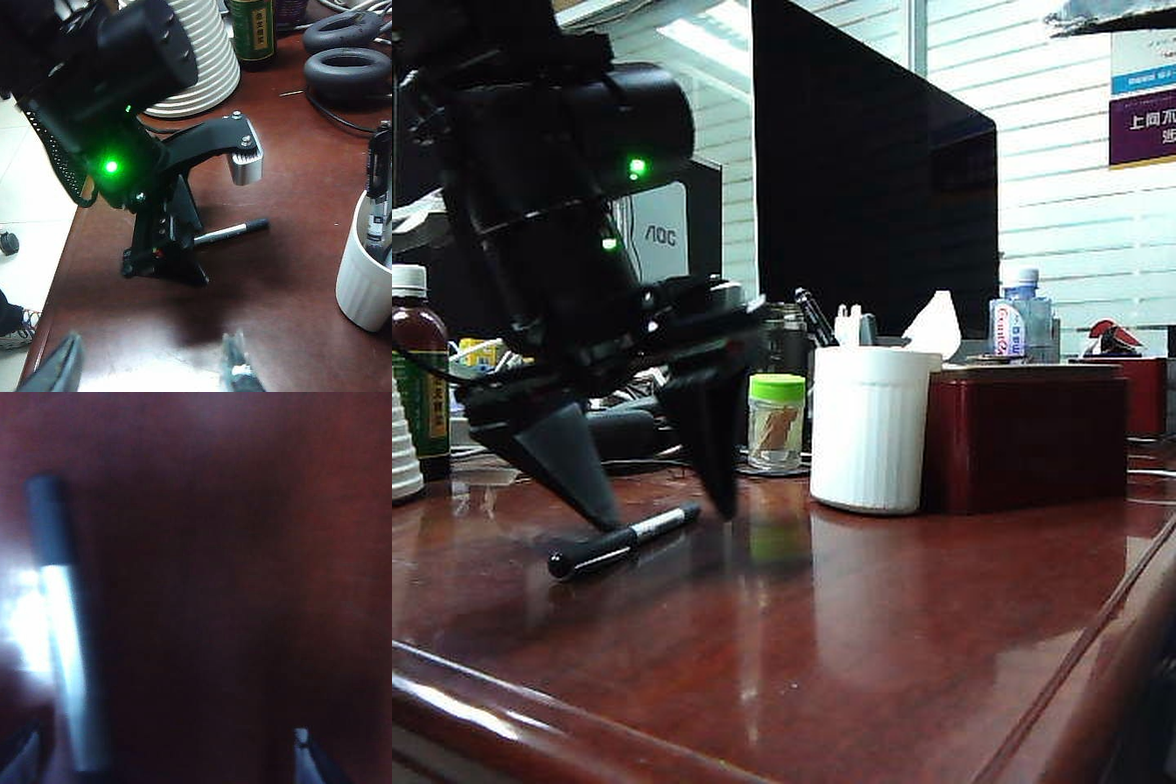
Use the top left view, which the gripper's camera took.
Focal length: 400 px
Input: what sideways move puts the gripper in line with the pen holder @ (378, 270)?
Output: 127 mm right
Input: Tool tip moves 60 mm along its heading. Still short of the pen holder @ (378, 270) afterwards? Answer yes or no.
Output: yes
